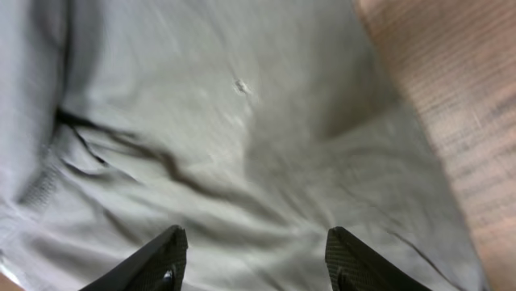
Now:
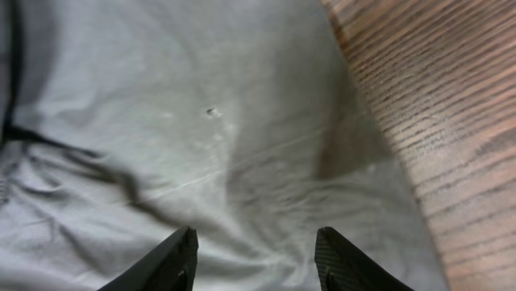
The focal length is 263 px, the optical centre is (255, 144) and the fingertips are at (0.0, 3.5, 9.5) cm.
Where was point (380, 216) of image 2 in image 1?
[403, 176]
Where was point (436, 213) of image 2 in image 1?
[457, 175]
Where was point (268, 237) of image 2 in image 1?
[297, 205]
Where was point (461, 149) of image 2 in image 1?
[478, 110]
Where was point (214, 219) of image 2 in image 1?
[247, 190]
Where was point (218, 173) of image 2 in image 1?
[249, 145]
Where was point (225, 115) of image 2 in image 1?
[252, 87]
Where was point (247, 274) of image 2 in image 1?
[278, 243]
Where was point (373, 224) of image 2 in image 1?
[396, 185]
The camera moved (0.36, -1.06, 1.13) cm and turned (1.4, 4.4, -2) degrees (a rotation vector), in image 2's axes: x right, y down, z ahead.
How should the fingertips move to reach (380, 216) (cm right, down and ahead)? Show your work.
Match in image 1: (403, 176)
Lens distortion: small
With the camera's turn undone = (403, 176) rotated by (-1.4, -4.4, 2) degrees = (377, 186)
Disparity in y = 186 - 216 = -30 px
Pixels from centre = 186 - 144 = 42 px
Depth = (focal length · move down - pixels from centre · move ahead) / disparity = (263 · (-1.06) - 42 · 1.13) / (-30) = (-278.78 - 47.46) / (-30) = -326.24 / (-30) = 10.9 cm
Right of the camera = (x - centre x) · depth / focal length = (380 - 255) · 10.9 / 263 = 5.2 cm
Down from the camera = (y - centre y) · depth / focal length = (216 - 144) · 10.9 / 263 = 3.0 cm
Offset = (right, down, depth) - fingertips = (5.2, 3.0, 10.9) - (0.0, 3.5, 9.5) = (5.2, -0.5, 1.4) cm
Between the fingers? no
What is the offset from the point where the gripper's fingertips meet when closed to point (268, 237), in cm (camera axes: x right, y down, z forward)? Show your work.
Match in image 1: (297, 205)
Lens distortion: small
With the camera's turn undone = (297, 205) rotated by (-1.4, -4.4, 2) degrees = (274, 212)
Disparity in y = 212 - 237 = -25 px
Pixels from centre = 212 - 144 = 68 px
Depth = (focal length · move down - pixels from centre · move ahead) / disparity = (263 · (-1.06) - 68 · 1.13) / (-25) = (-278.78 - 76.84) / (-25) = -355.62 / (-25) = 14.2 cm
Right of the camera = (x - centre x) · depth / focal length = (268 - 255) · 14.2 / 263 = 0.7 cm
Down from the camera = (y - centre y) · depth / focal length = (237 - 144) · 14.2 / 263 = 5.0 cm
Offset = (right, down, depth) - fingertips = (0.7, 5.0, 14.2) - (0.0, 3.5, 9.5) = (0.7, 1.5, 4.7) cm
Between the fingers? no
